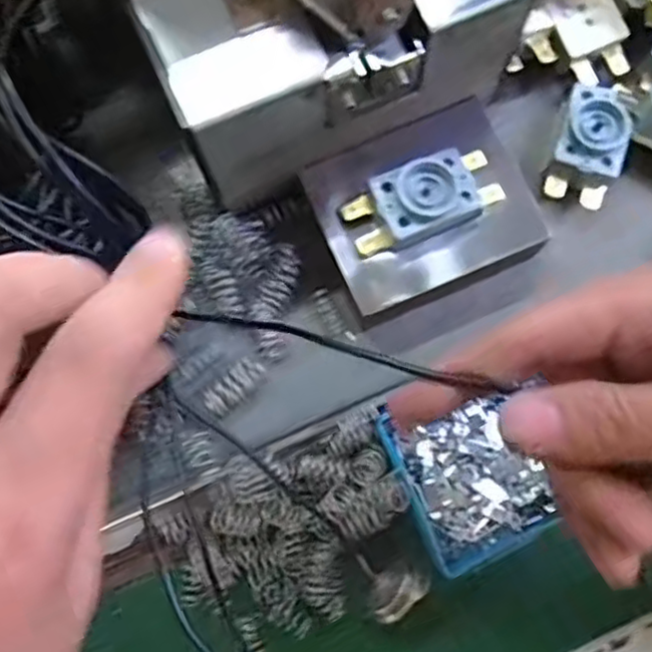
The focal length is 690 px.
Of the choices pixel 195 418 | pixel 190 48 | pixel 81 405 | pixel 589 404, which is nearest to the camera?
pixel 81 405

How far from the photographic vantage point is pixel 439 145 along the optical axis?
0.282 metres

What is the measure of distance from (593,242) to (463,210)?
0.213ft

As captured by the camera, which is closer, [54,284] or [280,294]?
[54,284]

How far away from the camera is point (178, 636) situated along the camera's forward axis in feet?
1.004

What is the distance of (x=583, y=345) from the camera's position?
0.602 ft

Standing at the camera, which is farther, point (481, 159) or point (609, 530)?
point (481, 159)

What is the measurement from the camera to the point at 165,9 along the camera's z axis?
0.756ft

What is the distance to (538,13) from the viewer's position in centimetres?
29.2

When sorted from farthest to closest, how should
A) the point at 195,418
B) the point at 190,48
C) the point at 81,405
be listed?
1. the point at 195,418
2. the point at 190,48
3. the point at 81,405

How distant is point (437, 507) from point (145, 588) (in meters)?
0.133

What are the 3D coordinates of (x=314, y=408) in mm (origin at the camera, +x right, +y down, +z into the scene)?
(-5, 34, 287)

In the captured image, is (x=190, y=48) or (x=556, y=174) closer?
(x=190, y=48)

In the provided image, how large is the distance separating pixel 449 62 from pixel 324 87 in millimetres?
71

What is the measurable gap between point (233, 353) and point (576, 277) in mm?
146

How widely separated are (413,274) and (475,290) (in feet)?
0.127

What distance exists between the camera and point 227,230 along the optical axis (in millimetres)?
285

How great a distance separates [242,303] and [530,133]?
14.8 cm

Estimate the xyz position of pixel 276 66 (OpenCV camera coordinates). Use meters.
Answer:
(-0.016, -0.084, 0.226)

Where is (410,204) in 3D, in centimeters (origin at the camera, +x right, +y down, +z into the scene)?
(3.2, -4.5, 25.8)

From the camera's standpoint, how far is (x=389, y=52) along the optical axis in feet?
0.772

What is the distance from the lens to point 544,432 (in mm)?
177

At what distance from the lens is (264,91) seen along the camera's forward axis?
22.5 cm
